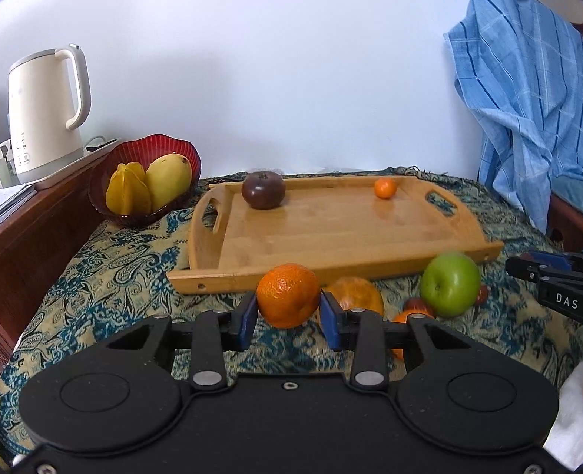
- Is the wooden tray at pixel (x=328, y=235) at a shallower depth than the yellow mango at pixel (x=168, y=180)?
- yes
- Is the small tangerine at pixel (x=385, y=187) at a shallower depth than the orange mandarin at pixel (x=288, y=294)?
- no
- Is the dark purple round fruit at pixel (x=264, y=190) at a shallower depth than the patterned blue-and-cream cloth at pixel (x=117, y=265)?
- no
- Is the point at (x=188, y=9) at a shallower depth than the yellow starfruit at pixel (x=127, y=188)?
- no
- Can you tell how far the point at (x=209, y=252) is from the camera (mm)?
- 288 millimeters
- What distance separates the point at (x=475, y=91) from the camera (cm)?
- 51.4 centimeters
